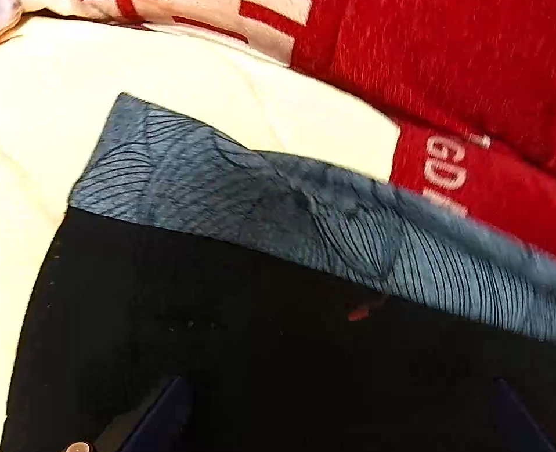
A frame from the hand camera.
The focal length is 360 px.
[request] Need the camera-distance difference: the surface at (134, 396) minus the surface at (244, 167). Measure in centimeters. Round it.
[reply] -5
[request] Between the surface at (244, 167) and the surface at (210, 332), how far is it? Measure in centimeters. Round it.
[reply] 8
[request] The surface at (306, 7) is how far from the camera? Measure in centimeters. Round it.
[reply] 24
